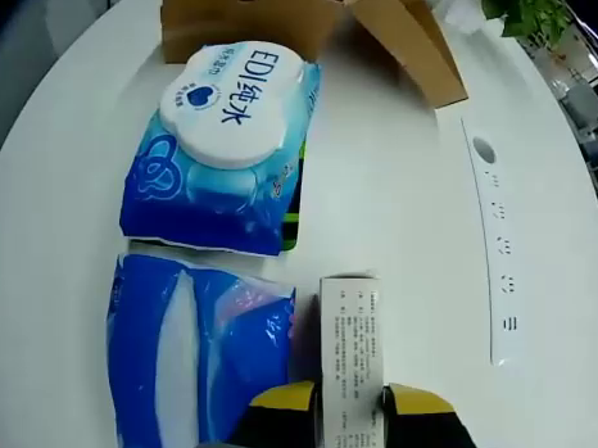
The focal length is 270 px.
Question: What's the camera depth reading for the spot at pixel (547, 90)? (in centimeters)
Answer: 55.0cm

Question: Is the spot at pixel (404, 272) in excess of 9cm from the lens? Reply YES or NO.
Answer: YES

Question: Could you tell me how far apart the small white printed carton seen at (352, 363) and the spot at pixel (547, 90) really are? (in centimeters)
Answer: 106.8cm

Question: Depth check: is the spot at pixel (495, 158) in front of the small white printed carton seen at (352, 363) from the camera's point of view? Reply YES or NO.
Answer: NO

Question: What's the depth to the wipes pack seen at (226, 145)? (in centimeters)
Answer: 12.0cm

